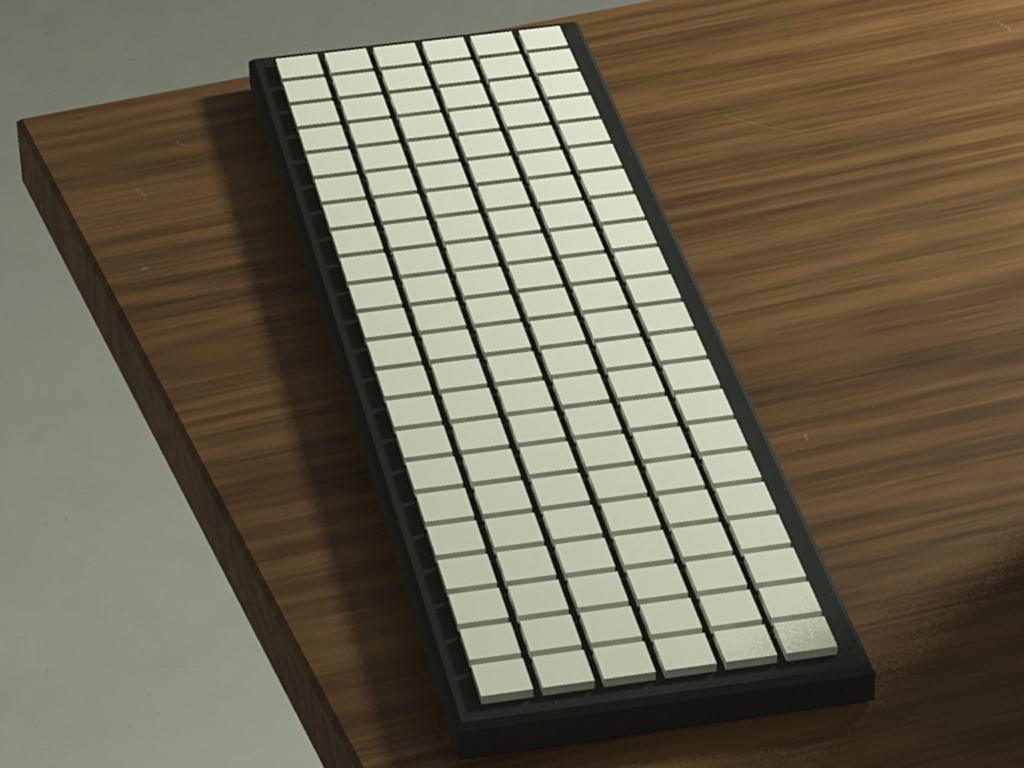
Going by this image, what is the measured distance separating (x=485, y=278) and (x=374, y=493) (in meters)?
0.12

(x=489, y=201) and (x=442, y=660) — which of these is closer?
(x=442, y=660)

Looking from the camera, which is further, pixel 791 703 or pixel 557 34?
pixel 557 34

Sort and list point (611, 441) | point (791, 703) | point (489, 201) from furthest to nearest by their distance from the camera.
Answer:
point (489, 201)
point (611, 441)
point (791, 703)

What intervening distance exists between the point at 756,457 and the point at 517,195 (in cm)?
18.6

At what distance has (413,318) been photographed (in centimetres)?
146.4

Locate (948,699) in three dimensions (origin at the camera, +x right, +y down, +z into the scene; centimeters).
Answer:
(13.4, 9.7, 129.7)

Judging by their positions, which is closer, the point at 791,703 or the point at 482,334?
the point at 791,703

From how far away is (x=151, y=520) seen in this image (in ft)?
9.04

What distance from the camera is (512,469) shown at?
137.9cm

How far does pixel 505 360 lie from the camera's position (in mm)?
1435

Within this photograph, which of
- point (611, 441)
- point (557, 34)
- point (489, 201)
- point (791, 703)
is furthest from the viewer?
point (557, 34)

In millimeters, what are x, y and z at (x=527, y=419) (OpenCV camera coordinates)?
(5, 12, 1404)

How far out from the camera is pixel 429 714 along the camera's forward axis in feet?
4.26

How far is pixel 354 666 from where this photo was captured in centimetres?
131.9

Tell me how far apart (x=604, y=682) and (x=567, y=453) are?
0.406 ft

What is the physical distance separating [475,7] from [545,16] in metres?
0.06

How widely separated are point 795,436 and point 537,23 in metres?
0.31

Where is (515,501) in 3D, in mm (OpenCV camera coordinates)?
(1, 38, 1363)

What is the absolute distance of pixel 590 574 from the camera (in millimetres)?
1331

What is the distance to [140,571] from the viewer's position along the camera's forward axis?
2709 mm

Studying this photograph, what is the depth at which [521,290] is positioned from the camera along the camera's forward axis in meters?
1.47

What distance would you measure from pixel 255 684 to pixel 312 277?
3.700 ft
